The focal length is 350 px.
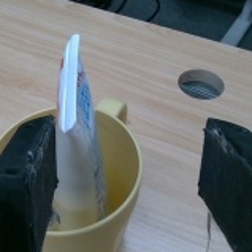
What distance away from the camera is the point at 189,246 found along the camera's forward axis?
262 millimetres

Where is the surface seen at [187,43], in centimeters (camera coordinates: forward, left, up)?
(43.6, -7.6, 10.2)

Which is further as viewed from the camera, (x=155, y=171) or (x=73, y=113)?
(x=155, y=171)

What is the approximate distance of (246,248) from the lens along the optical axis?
81 millimetres

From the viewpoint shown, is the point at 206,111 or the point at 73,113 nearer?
the point at 73,113

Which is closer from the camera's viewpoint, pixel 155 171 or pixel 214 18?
pixel 155 171

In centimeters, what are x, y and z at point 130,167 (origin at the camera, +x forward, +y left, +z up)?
(20.7, -0.2, -2.5)

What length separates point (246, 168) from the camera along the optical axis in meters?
0.081

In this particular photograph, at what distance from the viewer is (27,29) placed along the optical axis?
44.6cm

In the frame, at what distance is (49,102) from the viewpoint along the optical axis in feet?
1.178

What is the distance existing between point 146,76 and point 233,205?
1.027 feet

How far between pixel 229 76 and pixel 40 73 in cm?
21.3

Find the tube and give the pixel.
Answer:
(76, 126)

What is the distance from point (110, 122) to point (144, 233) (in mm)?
104

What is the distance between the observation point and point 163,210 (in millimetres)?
282

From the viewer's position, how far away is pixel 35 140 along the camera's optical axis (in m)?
0.087

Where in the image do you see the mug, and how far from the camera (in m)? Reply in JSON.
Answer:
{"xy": [81, 248], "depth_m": 0.178}

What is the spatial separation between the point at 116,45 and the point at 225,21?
1384 millimetres

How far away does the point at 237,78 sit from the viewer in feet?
1.293
